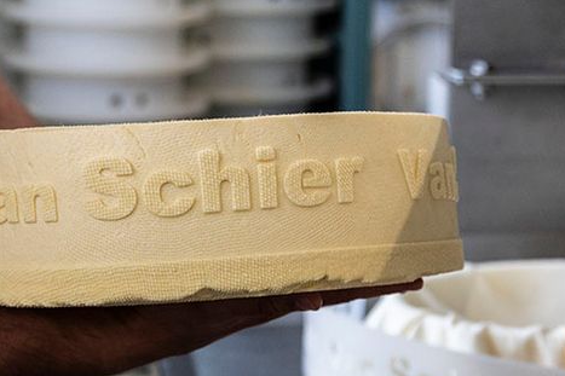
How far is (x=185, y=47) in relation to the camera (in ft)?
9.07

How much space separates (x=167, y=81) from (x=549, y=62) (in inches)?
38.8

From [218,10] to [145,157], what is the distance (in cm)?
194

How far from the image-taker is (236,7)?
2728 millimetres

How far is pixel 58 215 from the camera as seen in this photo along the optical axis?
83 cm

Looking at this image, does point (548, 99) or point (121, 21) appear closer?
point (548, 99)

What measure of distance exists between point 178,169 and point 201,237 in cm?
4

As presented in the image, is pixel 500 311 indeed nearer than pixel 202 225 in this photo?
No

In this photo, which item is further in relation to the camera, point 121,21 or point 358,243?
point 121,21

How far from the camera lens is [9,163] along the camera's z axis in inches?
33.6

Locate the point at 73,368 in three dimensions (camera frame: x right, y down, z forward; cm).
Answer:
(-13, 11, 91)

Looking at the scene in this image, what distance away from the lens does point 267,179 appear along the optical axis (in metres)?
0.82

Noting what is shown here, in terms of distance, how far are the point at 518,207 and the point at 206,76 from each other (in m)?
1.07

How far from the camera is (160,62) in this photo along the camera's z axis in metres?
2.62

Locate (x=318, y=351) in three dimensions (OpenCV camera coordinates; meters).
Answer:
(0.04, 0.16, 1.45)

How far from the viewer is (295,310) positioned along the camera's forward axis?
0.89m

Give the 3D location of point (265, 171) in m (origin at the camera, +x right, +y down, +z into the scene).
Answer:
(-0.01, -0.01, 0.82)

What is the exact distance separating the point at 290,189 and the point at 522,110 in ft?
3.59

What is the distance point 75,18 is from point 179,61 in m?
0.20

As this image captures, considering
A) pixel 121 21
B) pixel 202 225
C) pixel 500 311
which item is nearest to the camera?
pixel 202 225

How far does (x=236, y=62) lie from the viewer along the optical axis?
281cm

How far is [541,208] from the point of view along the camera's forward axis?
1.89 metres

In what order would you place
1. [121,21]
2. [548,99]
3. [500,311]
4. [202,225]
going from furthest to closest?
[121,21] → [548,99] → [500,311] → [202,225]
